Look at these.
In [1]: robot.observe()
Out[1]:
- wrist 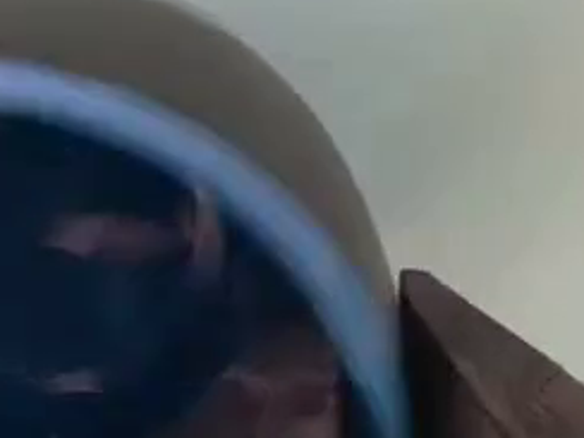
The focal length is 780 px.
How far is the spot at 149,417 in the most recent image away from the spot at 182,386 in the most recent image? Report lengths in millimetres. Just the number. 8
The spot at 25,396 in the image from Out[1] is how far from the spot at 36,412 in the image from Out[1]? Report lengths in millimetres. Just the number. 4
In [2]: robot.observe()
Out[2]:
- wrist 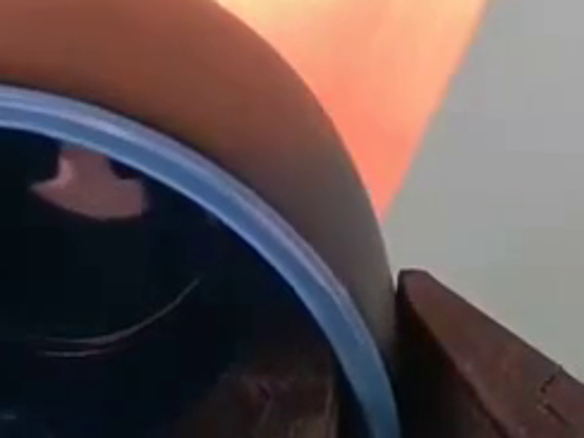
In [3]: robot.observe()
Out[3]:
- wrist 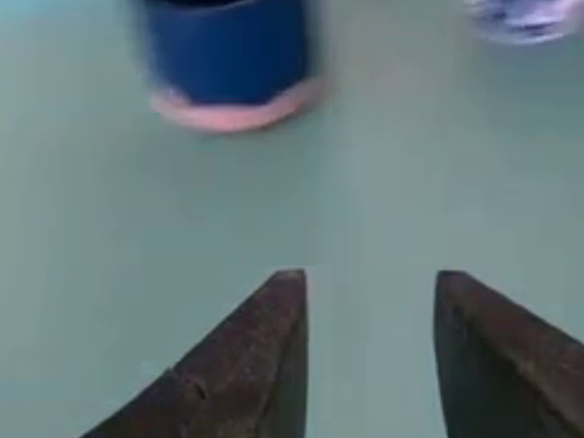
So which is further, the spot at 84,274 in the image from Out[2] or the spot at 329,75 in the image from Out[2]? spot at 329,75 in the image from Out[2]
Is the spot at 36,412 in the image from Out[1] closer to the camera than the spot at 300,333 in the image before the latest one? No
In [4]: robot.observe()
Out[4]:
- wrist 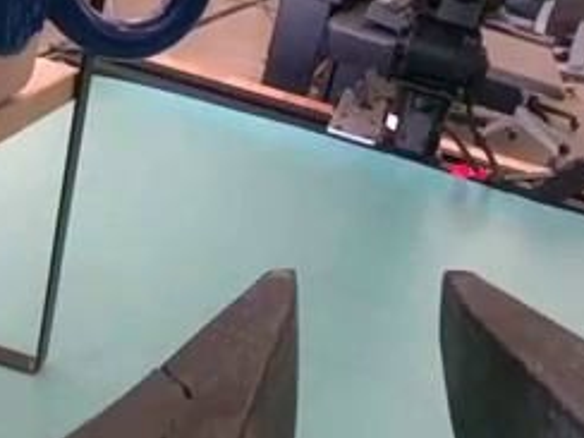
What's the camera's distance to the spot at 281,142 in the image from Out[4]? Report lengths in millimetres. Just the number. 713
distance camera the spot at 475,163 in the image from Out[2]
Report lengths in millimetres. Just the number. 317
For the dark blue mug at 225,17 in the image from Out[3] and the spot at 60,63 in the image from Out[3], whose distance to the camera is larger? spot at 60,63 in the image from Out[3]
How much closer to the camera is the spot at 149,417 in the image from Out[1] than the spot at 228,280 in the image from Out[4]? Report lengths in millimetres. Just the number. 334
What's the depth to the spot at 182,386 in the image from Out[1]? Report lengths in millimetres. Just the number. 139
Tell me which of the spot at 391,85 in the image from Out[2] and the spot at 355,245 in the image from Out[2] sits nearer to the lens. spot at 355,245 in the image from Out[2]
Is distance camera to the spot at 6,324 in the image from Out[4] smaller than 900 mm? Yes
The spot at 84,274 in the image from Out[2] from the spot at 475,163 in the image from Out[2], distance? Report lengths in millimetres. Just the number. 210
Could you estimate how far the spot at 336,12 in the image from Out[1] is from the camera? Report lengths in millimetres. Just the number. 164
